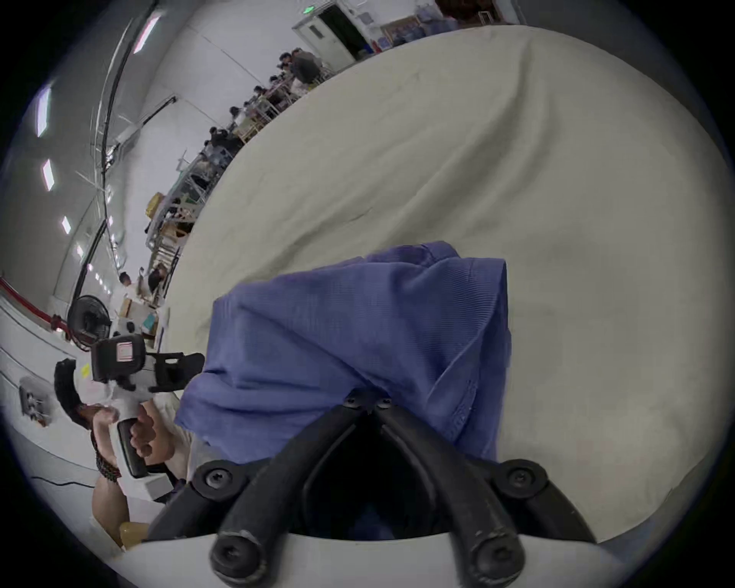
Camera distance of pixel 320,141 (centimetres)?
31.6 centimetres
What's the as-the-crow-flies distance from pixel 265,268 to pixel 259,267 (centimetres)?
1.6 centimetres
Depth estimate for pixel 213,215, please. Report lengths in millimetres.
612 millimetres
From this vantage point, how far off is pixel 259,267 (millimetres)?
245 millimetres
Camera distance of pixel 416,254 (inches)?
5.2 inches
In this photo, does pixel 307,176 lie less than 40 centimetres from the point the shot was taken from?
Yes
